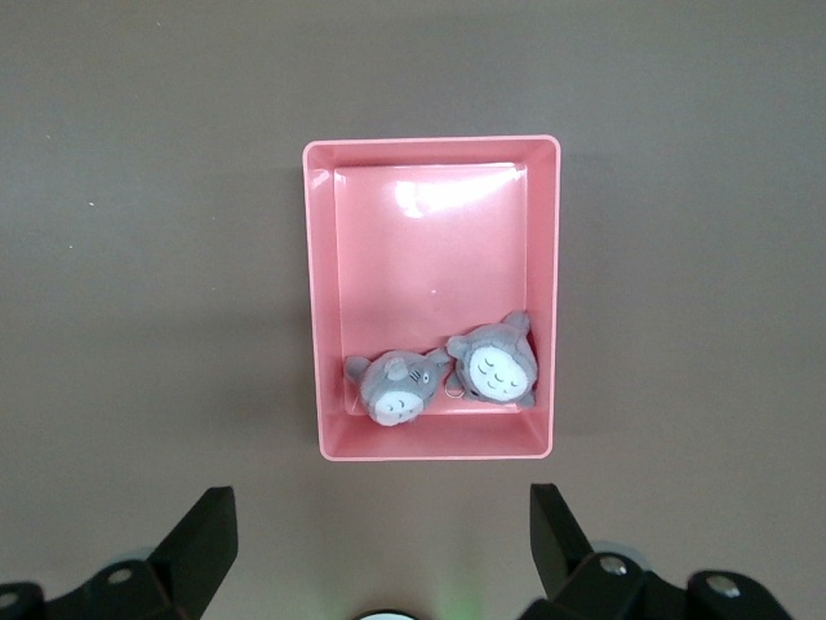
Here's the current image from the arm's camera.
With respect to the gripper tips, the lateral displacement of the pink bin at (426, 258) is 2.7cm to the right.
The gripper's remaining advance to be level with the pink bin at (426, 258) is 42.7cm.
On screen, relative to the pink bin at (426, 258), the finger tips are lower.
